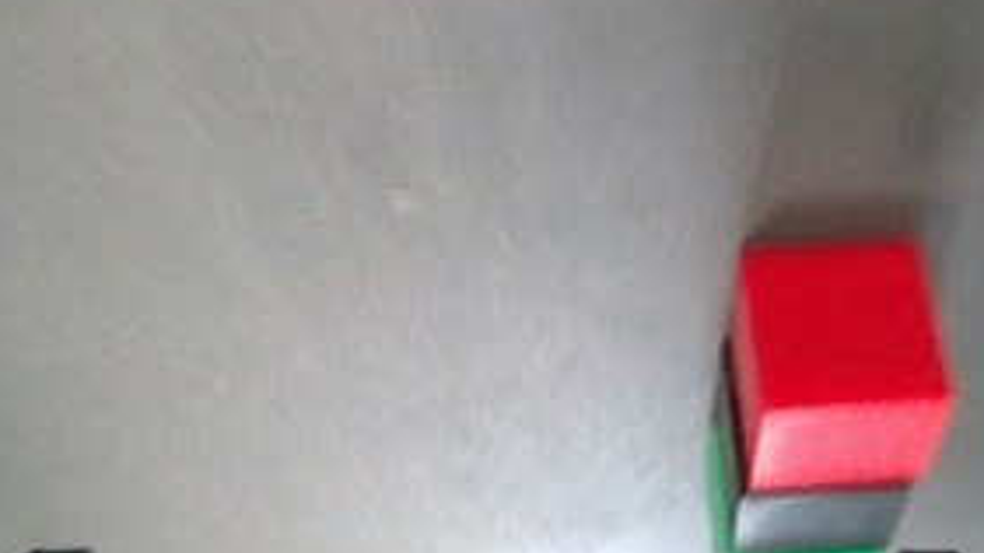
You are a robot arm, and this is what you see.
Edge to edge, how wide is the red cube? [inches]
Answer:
1.5in.
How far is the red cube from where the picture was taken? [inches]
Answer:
10.0in.
